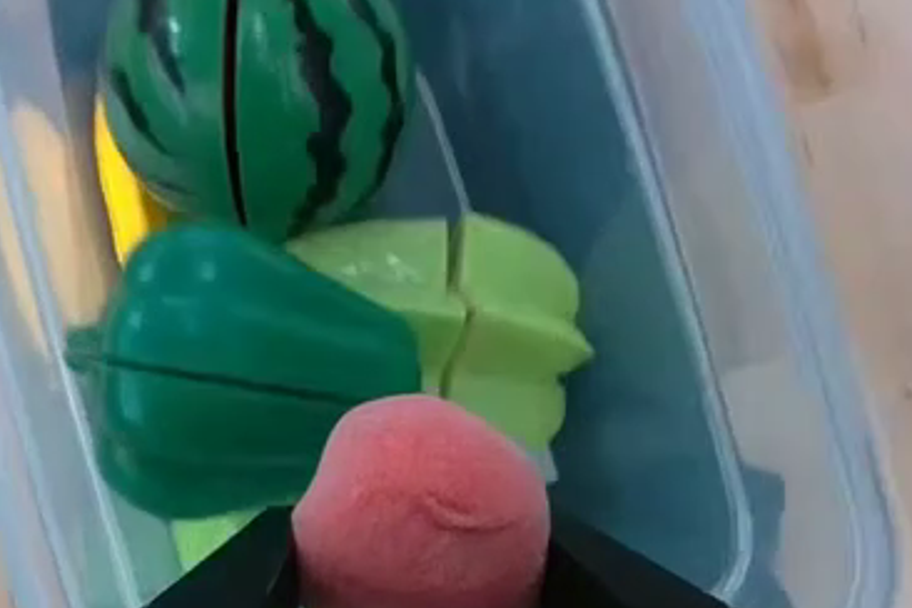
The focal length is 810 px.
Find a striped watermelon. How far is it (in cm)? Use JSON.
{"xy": [255, 83], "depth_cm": 13.8}
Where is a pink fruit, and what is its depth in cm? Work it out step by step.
Pixel: (419, 527)
Endpoints: (315, 478), (538, 589)
Size in the image = sqrt((538 - 315)^2 + (589 - 478)^2) = 249 px
True size ≈ 2.9 cm
Depth = focal length * true size / size in the image = 810 * 2.9 / 249 = 9.4 cm
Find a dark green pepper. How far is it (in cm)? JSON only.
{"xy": [235, 370], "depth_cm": 12.1}
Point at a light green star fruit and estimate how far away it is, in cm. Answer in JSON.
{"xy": [484, 327], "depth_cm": 15.7}
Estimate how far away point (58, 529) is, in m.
0.193
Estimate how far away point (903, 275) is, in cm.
22.8
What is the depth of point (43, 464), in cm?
19.4
